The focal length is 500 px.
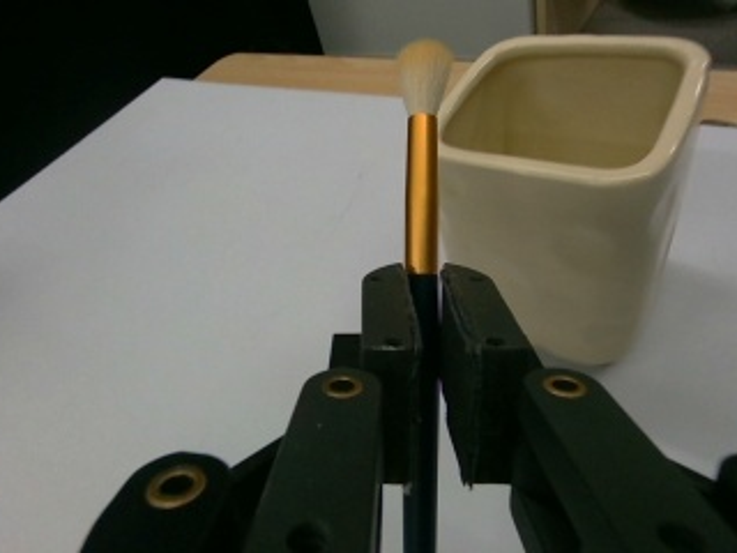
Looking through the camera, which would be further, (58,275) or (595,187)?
(58,275)

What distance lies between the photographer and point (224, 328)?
29.3 cm

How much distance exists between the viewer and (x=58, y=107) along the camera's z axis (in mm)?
1223

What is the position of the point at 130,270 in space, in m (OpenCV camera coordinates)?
(-0.169, -0.004, 0.358)

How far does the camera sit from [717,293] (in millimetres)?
219

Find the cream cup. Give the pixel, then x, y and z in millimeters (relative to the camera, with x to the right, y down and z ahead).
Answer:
(570, 173), at (57, -29, 141)

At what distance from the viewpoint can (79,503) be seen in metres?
0.24

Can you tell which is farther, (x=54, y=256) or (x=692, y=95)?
(x=54, y=256)

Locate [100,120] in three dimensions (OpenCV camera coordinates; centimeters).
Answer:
(-69.8, -40.5, 131.1)

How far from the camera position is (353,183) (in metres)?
0.35

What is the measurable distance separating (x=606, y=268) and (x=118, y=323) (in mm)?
289

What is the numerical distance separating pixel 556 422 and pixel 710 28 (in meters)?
1.86

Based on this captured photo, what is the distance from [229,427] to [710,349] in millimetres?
219

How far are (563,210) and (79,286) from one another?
34.1cm

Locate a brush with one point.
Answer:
[422, 173]

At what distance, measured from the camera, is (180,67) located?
1.44 meters

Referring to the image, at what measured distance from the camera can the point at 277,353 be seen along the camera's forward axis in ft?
0.88

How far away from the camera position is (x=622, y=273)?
16.2cm

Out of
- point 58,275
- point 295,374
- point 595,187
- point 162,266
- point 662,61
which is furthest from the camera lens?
point 58,275
